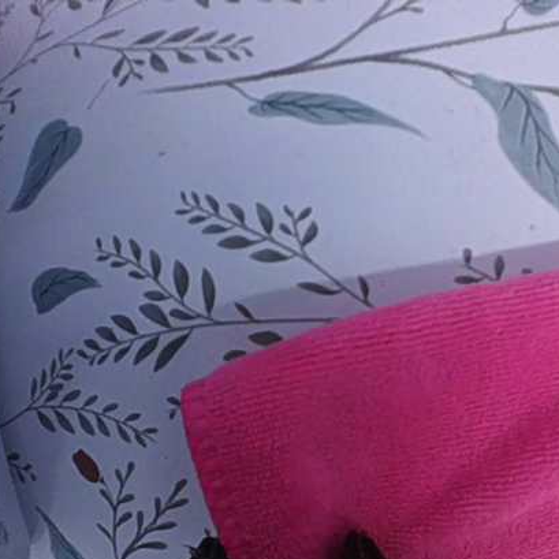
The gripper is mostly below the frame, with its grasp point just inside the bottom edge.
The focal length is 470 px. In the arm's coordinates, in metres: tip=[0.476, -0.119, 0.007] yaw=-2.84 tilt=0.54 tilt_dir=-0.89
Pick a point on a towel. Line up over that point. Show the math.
Towel: pixel (522, 433)
Where the gripper would land: (286, 556)
Error right in the picture ~ 0.049 m
Error up in the picture ~ 0.029 m
Picture right, in the arm's axes = (cos(yaw), sin(yaw)) = (cos(-2.84), sin(-2.84)) = (-0.955, -0.297)
Picture up, in the arm's axes = (-sin(yaw), cos(yaw)) = (0.297, -0.955)
Move = error right * picture right + error up * picture up = 0.049 * (-0.955, -0.297) + 0.029 * (0.297, -0.955) = (-0.038, -0.042) m
Target = tip + move = (0.476, -0.119) + (-0.038, -0.042) = (0.438, -0.161) m
Length of the move = sqrt((-0.038)**2 + (-0.042)**2) = 0.057 m
Lined up before moving (within 0.02 m)? 0.057 >= 0.02, so no
